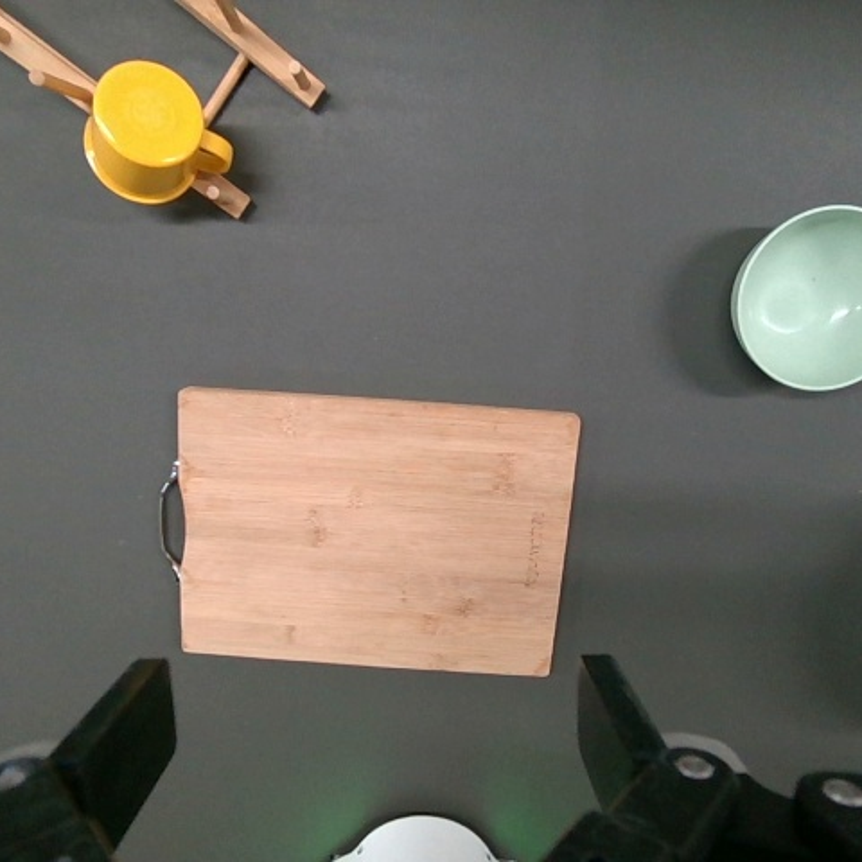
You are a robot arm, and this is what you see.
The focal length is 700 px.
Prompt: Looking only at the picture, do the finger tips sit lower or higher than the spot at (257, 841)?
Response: higher

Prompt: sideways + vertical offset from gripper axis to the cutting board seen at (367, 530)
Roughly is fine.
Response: 0.04 m to the left, 0.05 m down

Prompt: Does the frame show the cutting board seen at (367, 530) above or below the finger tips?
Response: above

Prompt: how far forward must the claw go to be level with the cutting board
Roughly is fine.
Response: 0.43 m

